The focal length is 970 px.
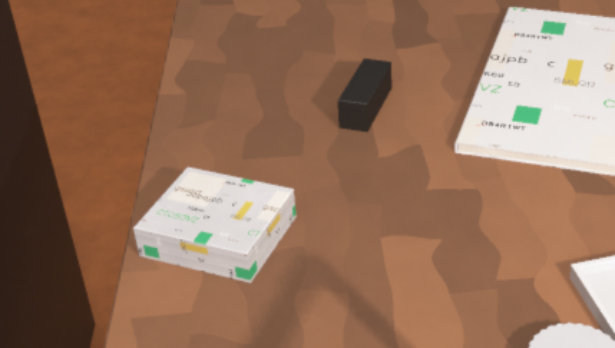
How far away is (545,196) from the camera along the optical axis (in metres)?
0.71

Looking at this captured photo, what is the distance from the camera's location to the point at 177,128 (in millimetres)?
818

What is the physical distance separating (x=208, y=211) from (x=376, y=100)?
0.640 feet

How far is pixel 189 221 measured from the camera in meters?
0.67

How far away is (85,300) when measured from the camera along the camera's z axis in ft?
4.92

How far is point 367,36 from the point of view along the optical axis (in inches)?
36.52

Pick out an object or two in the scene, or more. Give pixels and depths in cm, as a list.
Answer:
- box [217, 224]: 66.9 cm
- book [579, 95]: 80.2 cm
- block [364, 95]: 78.9 cm

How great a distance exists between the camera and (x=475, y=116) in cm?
78.6

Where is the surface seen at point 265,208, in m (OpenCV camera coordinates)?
(-0.028, 0.024, 0.679)

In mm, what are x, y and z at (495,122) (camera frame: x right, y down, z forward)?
(151, -42, 777)

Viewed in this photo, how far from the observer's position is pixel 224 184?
705mm

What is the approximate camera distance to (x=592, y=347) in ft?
1.86
